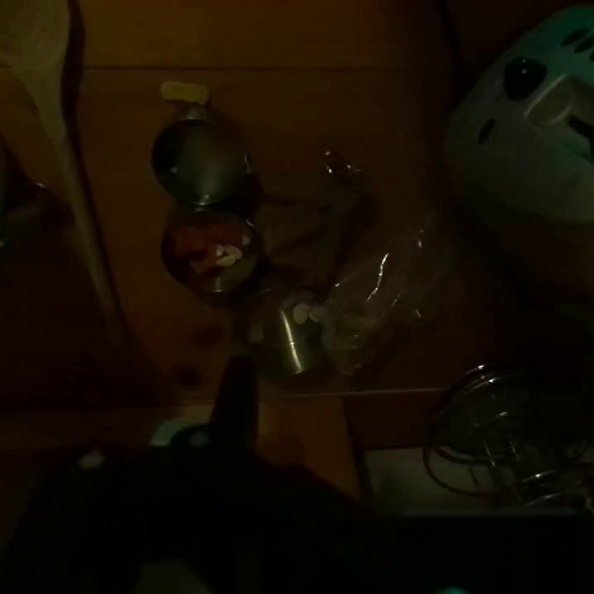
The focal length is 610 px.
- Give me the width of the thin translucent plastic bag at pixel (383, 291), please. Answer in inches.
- Somewhere near 2.6 in.
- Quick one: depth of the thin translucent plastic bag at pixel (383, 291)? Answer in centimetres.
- Looks like 49.1 cm.
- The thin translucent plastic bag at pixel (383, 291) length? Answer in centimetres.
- About 12.9 cm, I think.
